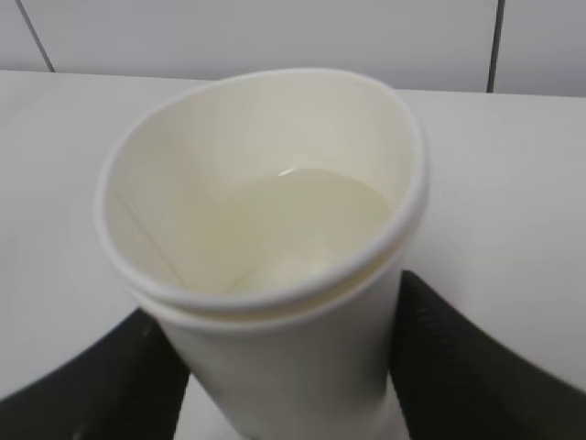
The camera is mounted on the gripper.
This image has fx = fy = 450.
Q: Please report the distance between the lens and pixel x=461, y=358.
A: 7.8 centimetres
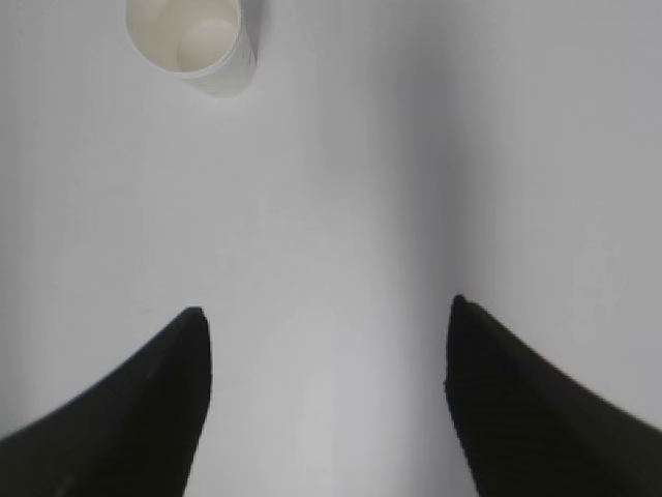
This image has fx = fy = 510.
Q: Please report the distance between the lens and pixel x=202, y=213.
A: 40.9 centimetres
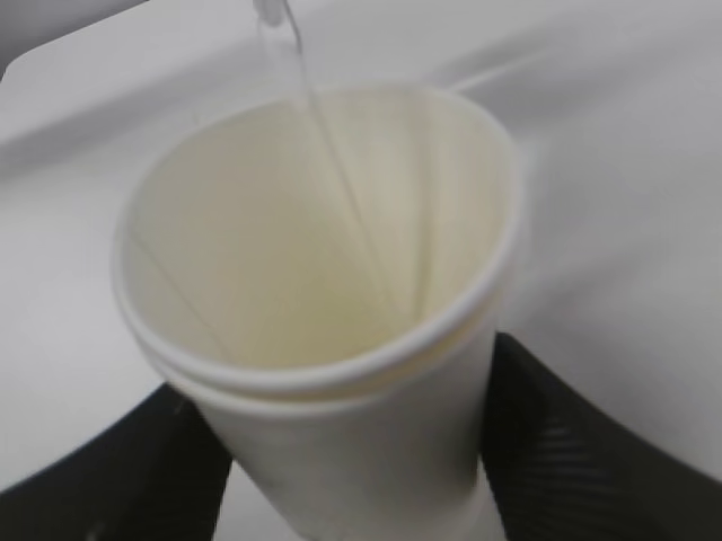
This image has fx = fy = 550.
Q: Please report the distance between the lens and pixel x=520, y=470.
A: 9.4 centimetres
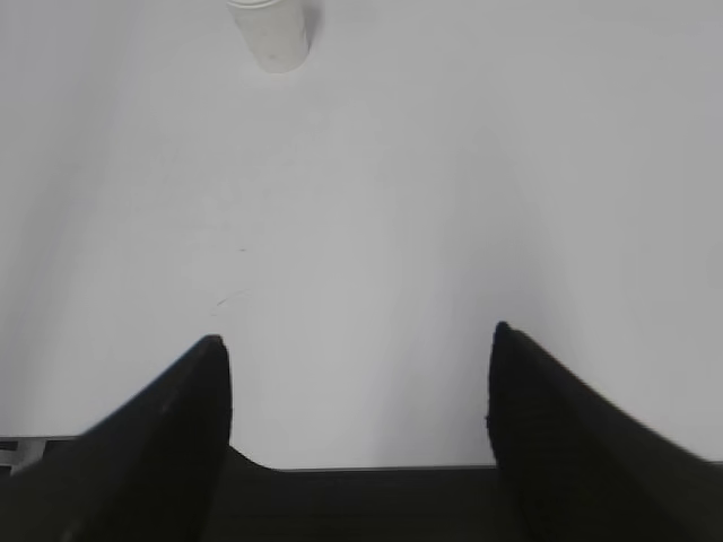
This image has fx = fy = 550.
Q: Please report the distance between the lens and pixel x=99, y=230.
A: 47.5 centimetres
